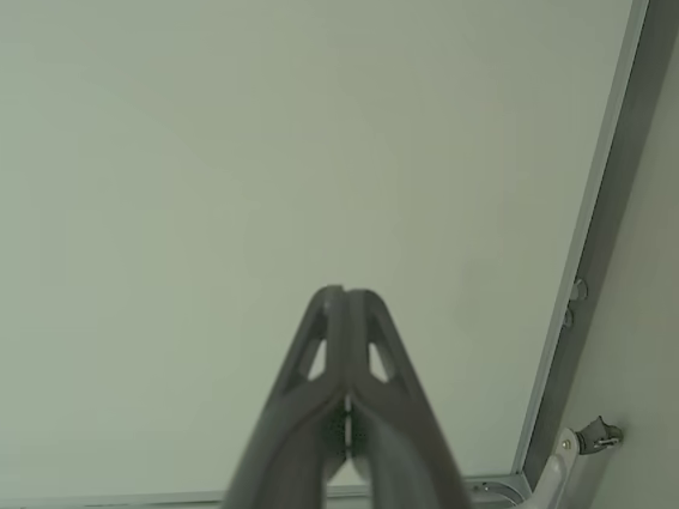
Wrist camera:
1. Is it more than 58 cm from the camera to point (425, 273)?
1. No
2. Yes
2
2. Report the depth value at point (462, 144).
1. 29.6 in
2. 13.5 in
1
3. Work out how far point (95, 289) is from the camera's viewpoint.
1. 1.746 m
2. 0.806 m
2
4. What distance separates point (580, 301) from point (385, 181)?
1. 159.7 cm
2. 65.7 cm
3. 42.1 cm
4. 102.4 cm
3
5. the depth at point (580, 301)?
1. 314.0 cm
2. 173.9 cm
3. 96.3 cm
3
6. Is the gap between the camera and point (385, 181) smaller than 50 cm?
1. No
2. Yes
1
